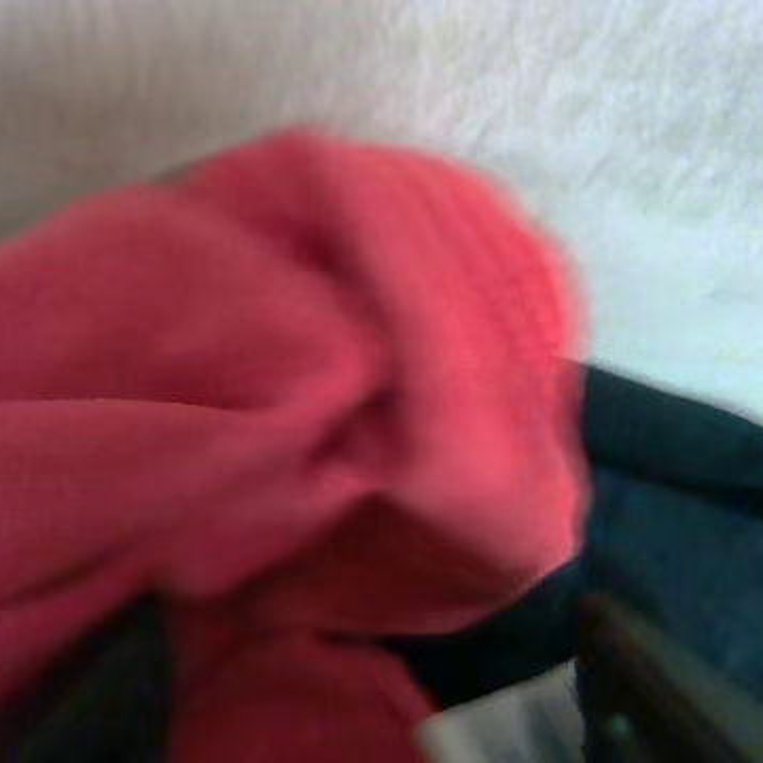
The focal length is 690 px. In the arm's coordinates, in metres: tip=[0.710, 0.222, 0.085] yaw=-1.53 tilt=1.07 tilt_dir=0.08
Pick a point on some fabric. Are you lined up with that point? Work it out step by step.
Fabric: pixel (213, 401)
Spot straight below the gripper: (371, 626)
Error right in the picture ≈ -0.015 m
Error up in the picture ≈ 0.017 m
Picture right, in the arm's axes = (cos(yaw), sin(yaw)) = (cos(-1.53), sin(-1.53)) = (0.041, -0.999)
Picture up, in the arm's axes = (-sin(yaw), cos(yaw)) = (0.999, 0.041)
Move = error right × picture right + error up × picture up = -0.015 × (0.041, -0.999) + 0.017 × (0.999, 0.041) = (0.016, 0.016) m
New position = tip + move = (0.710, 0.222) + (0.016, 0.016) = (0.726, 0.238) m
Distance to move = √(0.016² + 0.016²) = 0.023 m
Lined up (within 0.02 m)? 0.023 ≥ 0.02, so no
